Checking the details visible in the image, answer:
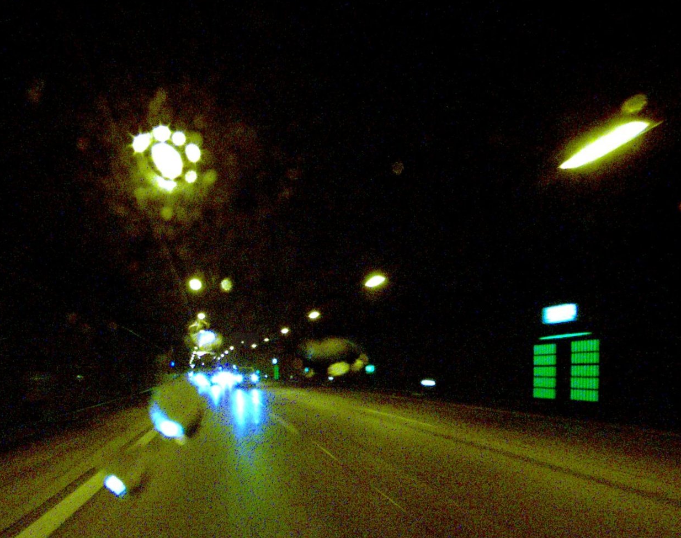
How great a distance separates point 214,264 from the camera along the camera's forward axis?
16.0 metres

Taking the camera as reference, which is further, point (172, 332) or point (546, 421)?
point (172, 332)

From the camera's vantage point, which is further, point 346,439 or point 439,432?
point 439,432

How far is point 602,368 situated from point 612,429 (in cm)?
342

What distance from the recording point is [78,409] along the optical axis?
17.0 m

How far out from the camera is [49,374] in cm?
1405

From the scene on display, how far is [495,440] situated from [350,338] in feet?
97.9

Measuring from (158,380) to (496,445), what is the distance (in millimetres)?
41216

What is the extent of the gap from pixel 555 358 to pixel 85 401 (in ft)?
55.6

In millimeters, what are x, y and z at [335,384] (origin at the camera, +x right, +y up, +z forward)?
(-364, -9269, 41158)

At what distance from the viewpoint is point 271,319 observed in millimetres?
33760

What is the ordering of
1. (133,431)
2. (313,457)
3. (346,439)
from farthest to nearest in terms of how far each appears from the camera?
(133,431), (346,439), (313,457)

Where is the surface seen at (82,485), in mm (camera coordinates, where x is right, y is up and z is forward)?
(-3810, -3131, 6496)

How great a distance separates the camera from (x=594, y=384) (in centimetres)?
1575

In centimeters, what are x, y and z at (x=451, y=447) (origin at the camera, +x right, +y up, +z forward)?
(213, -345, 1002)

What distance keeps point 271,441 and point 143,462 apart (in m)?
3.27

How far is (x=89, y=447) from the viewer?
396 inches

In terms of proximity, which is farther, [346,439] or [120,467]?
[346,439]

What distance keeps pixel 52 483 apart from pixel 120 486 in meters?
1.25

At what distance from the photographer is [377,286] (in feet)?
70.0

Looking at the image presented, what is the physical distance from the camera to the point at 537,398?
1810 centimetres

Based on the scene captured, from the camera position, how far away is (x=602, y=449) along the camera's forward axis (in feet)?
32.3

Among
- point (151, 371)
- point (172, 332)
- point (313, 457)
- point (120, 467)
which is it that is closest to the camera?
point (120, 467)
